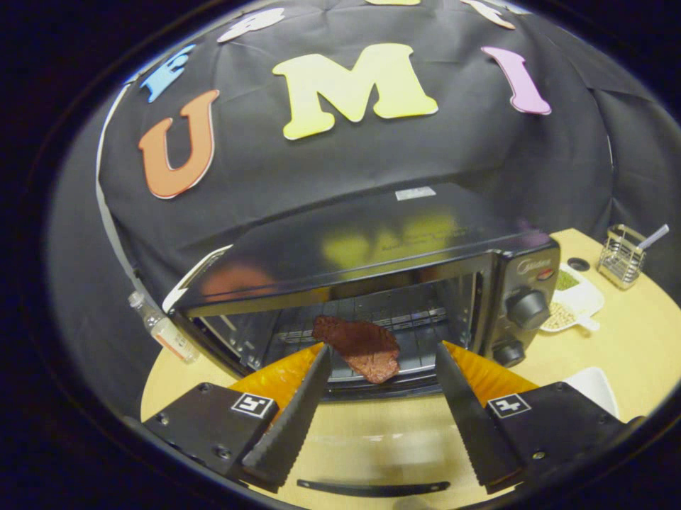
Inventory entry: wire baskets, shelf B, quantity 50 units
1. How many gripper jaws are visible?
Two jaws.
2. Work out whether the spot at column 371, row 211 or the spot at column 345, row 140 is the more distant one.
The spot at column 345, row 140.
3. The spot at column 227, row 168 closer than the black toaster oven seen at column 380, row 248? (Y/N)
N.
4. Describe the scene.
A gripper with two dark jaws faces a black appliance on a light wooden table, with a reddish-brown piece that looks like meat in front of its opening. A bottle stands to the left, and a white dish and a wire basket sit to the right. Colorful letters hang on a black cloth behind.
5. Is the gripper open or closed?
The gripper is open.
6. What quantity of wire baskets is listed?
The listed quantity is 50 units.
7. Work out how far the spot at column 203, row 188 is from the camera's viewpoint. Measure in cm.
Around 48.6 centimeters.
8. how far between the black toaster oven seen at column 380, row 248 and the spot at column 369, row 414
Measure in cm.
Around 22.3 centimeters.
